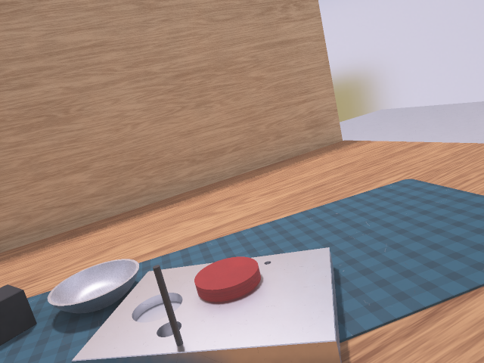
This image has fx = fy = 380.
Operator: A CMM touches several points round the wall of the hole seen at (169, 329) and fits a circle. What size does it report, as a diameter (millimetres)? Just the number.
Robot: 18
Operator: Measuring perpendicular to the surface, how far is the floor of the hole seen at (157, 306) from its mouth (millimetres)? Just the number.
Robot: 8
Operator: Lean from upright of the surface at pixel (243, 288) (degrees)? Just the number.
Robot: 0
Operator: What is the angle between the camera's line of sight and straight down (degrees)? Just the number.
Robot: 77
